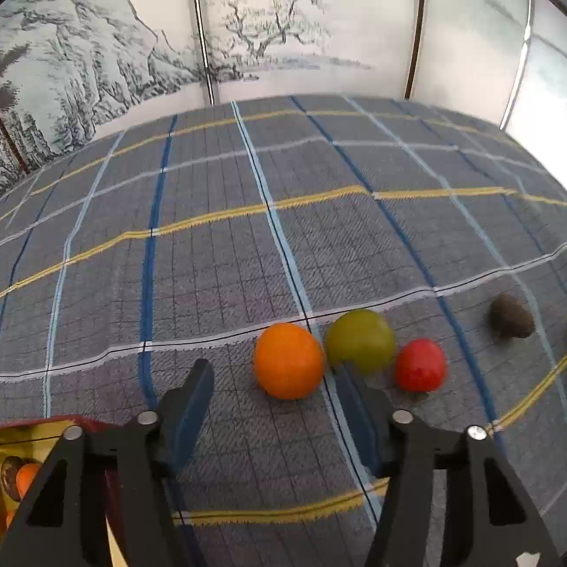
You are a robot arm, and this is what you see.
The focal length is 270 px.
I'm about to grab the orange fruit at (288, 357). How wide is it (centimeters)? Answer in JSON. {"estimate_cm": 3.5}
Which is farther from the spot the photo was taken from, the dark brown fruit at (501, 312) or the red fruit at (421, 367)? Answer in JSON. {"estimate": "dark brown fruit"}
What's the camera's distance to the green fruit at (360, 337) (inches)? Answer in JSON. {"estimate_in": 5.0}
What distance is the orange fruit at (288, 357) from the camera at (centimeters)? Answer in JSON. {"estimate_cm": 12.4}
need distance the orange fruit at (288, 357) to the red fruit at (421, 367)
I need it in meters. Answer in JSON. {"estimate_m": 0.071}
